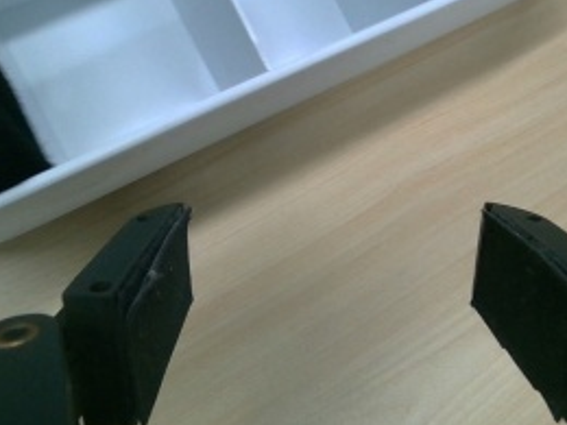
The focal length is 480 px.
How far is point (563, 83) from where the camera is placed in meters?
0.225

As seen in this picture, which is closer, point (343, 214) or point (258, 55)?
point (258, 55)

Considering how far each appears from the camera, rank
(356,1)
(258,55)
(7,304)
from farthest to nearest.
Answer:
(356,1)
(7,304)
(258,55)

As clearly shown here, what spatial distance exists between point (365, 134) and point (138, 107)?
0.295 feet

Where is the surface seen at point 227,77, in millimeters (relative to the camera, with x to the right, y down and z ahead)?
(-18, -45, 157)

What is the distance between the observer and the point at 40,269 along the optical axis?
6.27 inches

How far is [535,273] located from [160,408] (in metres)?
0.134

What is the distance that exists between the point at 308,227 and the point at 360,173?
0.032 m

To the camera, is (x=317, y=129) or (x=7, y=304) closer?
(x=7, y=304)

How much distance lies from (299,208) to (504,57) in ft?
0.407

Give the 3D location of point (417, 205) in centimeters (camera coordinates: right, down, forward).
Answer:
(5.7, -0.3, 19.9)

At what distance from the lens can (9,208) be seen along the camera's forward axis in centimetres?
9.1

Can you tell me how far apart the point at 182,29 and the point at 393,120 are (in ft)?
0.304

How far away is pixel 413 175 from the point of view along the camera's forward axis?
0.656 ft

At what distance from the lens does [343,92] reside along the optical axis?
0.195 m

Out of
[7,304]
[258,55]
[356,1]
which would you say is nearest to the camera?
[258,55]

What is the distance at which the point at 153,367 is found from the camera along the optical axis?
3.07 inches

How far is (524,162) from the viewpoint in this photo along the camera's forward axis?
0.215 metres

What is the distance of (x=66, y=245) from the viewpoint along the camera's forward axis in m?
0.162

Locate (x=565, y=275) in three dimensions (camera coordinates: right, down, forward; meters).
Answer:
(0.044, 0.010, 0.073)

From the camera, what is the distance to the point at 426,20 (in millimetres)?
125

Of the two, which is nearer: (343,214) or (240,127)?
(240,127)

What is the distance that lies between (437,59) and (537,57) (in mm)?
56
